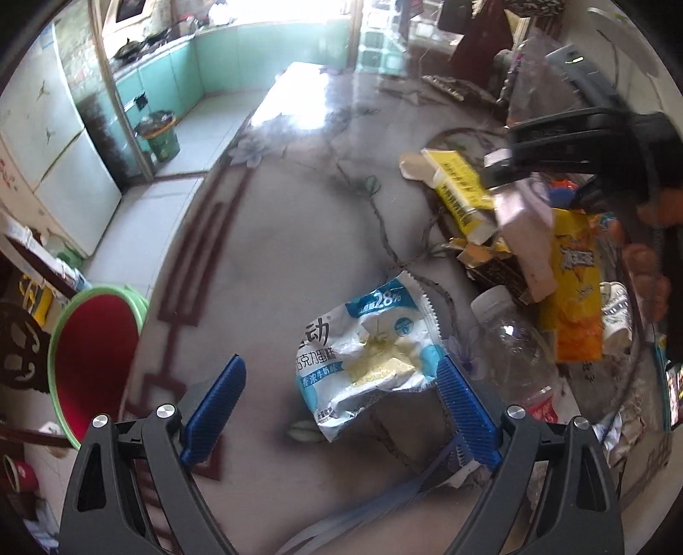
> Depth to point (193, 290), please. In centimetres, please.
around 18.3 centimetres
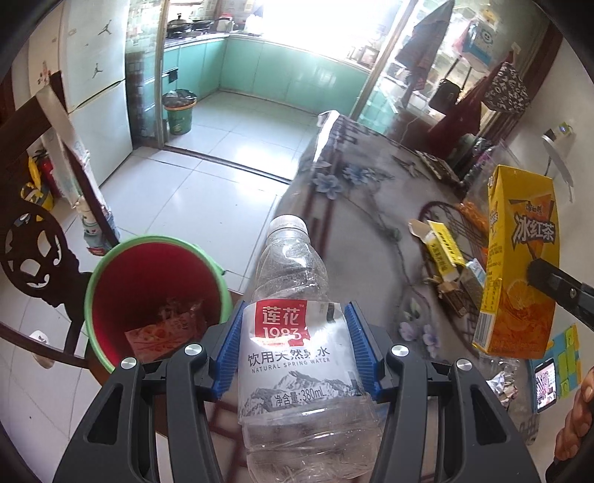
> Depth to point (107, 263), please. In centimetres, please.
around 27.2 centimetres
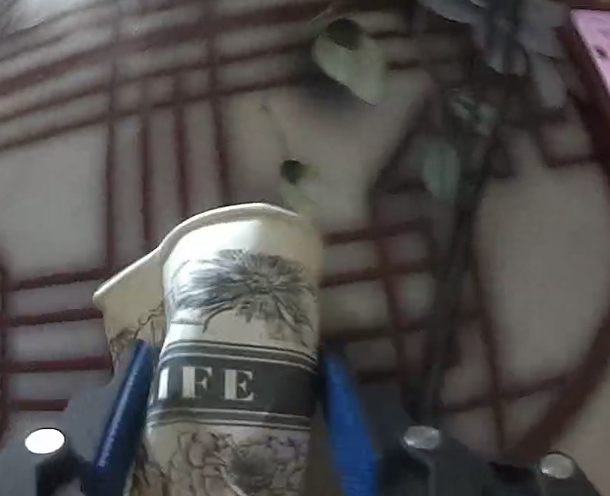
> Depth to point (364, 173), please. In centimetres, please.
around 15.7 centimetres
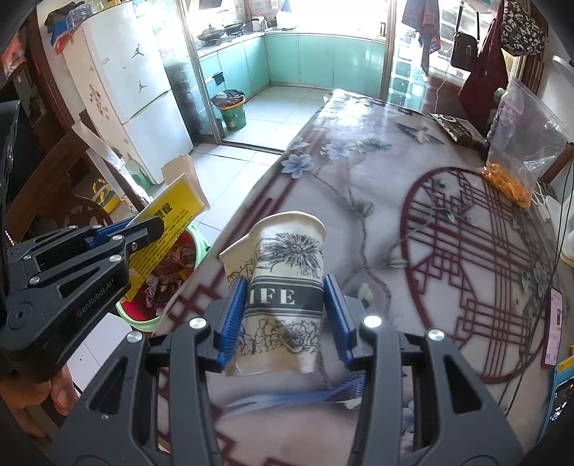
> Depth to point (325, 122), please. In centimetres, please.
around 46.4 centimetres
